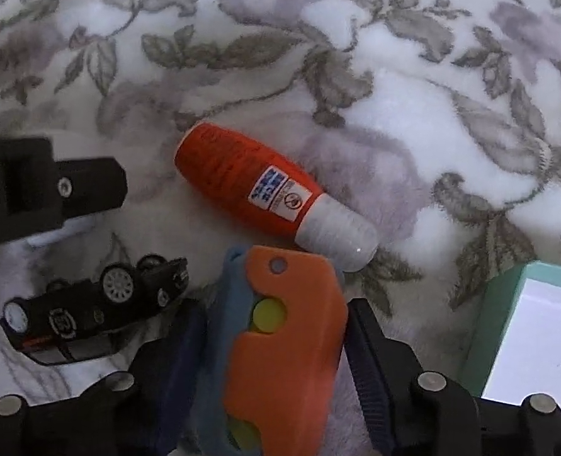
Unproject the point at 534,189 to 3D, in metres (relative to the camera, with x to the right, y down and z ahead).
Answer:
(0.101, -0.014, 0.129)

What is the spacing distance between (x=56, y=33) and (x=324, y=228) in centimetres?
20.6

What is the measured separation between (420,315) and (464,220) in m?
0.039

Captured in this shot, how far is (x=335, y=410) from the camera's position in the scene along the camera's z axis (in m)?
0.118

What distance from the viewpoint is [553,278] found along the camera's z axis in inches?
3.81

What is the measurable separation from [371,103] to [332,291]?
3.33 inches

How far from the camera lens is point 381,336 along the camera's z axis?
9.3 cm

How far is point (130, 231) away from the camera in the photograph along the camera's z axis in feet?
0.475

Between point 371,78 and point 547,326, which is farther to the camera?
point 371,78

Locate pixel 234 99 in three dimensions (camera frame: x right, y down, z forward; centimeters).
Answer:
(-1.9, -5.4, 15.7)

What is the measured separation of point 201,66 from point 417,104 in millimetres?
97

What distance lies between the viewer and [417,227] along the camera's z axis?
13.3 centimetres

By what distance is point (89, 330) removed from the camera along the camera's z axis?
10.6 cm

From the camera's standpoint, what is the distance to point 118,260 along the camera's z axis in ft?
0.465

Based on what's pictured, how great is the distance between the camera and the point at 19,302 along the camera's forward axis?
0.352 ft

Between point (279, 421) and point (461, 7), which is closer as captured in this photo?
point (279, 421)

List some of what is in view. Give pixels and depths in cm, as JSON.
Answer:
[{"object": "orange-and-blue toy", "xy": [283, 361], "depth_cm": 9.5}, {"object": "overturned black toy car", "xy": [100, 311], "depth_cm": 10.5}, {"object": "teal box", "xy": [503, 298], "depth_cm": 10.0}]

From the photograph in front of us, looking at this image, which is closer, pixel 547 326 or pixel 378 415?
pixel 378 415
